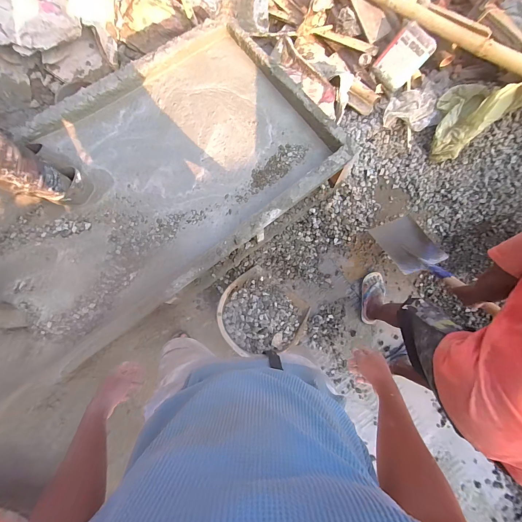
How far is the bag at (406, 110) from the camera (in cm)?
143.9
